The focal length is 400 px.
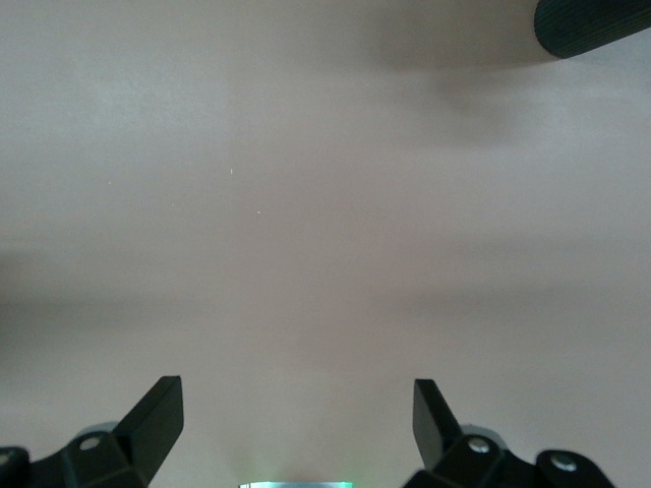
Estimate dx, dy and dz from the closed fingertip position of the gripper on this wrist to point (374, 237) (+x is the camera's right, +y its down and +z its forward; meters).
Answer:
(0.079, -0.072, 0.408)

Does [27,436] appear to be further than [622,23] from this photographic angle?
Yes

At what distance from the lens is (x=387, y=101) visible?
0.53 meters

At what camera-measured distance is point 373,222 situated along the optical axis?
1.859ft

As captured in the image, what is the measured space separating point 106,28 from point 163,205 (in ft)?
0.78

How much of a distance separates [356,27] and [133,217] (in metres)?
0.40

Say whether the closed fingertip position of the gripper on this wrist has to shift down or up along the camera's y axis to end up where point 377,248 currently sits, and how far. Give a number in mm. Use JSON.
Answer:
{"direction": "up", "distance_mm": 55}

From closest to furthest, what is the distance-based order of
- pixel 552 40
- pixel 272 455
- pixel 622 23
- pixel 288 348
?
pixel 622 23 < pixel 552 40 < pixel 288 348 < pixel 272 455

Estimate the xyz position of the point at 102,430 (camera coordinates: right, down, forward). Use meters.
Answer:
(-0.079, 0.065, 0.136)

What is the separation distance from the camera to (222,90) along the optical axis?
0.52 m

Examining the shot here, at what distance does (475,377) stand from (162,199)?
55.1cm

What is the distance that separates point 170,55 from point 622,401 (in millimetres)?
862

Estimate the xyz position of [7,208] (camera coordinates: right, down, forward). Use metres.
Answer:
(-0.459, -0.053, 0.559)

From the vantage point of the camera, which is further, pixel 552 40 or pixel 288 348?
pixel 288 348

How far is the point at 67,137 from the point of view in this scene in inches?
21.10

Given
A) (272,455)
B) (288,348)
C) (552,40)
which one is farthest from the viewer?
(272,455)

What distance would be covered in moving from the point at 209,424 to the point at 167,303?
0.22 metres

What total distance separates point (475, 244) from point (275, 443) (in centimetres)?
45.9

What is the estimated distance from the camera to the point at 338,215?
0.56 meters

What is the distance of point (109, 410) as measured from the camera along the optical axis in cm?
63.9

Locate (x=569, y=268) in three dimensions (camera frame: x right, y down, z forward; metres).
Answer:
(0.361, 0.035, 0.585)

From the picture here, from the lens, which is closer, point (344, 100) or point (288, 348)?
point (344, 100)

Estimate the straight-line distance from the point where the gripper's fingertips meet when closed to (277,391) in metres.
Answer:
0.51

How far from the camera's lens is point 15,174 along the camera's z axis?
547 millimetres

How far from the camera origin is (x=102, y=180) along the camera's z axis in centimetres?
55.0

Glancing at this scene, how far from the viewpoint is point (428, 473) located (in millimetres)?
91

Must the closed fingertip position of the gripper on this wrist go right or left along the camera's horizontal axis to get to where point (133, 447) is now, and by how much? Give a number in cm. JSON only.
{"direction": "left", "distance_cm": 4.6}
